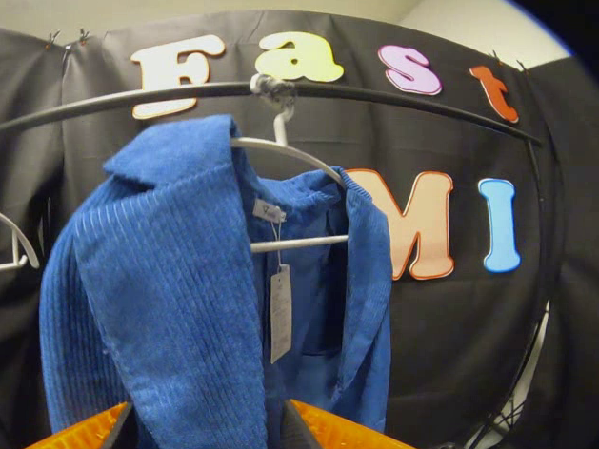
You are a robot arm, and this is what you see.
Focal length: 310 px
[request] The black rail at (404, 99) to the blue corduroy jacket at (175, 303), how far? Say it as you would aloud.
[reply] fourteen inches
[request] What distance is the blue corduroy jacket at (175, 303) from the camera at? Say it as you would aloud.
[reply] four inches
[request] In this image, which is closer: the black rail at (404, 99) or point (201, 48)?
[reply] the black rail at (404, 99)
[request] In terms of distance to the camera, which is greater: point (20, 75) or point (2, 261)?
[reply] point (20, 75)
[request] What is the true 3D distance from point (334, 78) to point (2, 261)? Say it as you would aloud.
[reply] thirty-eight inches
[request] Which is nearer to us in this shot, point (352, 407) or point (334, 78)?
[reply] point (352, 407)
[request] Estimate how far from the lens point (320, 101) is. Say it as you would aloud.
[reply] twenty-nine inches
